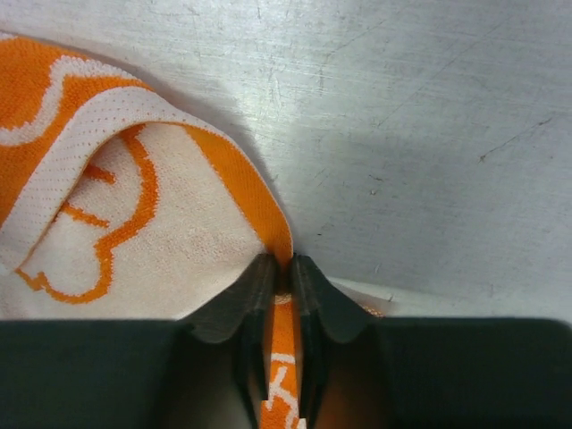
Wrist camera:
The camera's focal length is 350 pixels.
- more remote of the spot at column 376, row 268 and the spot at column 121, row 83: the spot at column 376, row 268
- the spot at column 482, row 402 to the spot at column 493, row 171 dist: 10.1 cm
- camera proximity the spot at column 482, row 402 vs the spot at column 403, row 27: the spot at column 482, row 402
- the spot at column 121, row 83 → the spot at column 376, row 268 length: 11.3 cm
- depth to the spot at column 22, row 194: 14.1 cm
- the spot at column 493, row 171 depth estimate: 11.1 cm
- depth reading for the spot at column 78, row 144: 12.2 cm
